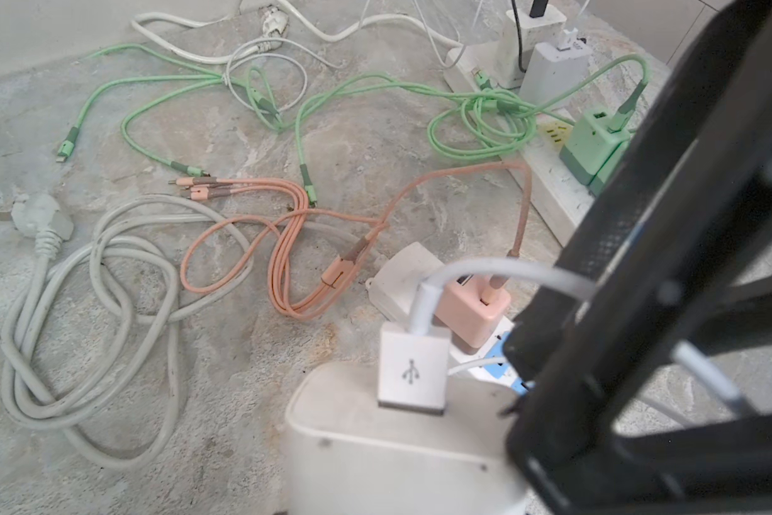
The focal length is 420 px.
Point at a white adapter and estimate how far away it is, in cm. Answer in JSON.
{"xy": [408, 490], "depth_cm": 7.7}
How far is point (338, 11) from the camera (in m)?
0.51
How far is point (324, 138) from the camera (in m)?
0.40
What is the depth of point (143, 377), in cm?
27.6
